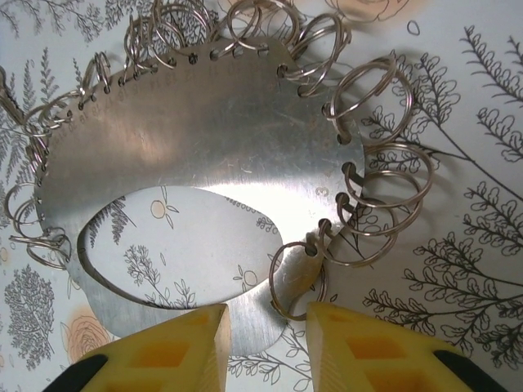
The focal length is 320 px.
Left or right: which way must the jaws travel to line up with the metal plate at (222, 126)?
The lateral correction needed for the metal plate at (222, 126) is to the left.

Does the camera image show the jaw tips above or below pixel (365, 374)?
The jaw tips appear above pixel (365, 374) in the camera image.

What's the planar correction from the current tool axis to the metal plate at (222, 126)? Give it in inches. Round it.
The alignment correction needed for the metal plate at (222, 126) in the gripper frame is 1 in left and 2 in up.

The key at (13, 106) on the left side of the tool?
Yes

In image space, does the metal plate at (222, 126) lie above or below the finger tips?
In the picture, the metal plate at (222, 126) is above the finger tips.

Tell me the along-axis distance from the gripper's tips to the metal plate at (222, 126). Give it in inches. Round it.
Moving straight along its axis, the tool tip reaches the level of the metal plate at (222, 126) after 2 in.

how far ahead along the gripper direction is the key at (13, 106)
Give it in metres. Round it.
Ignoring sideways offset, the key at (13, 106) is ahead of the fingertips along the tool axis by 0.13 m.

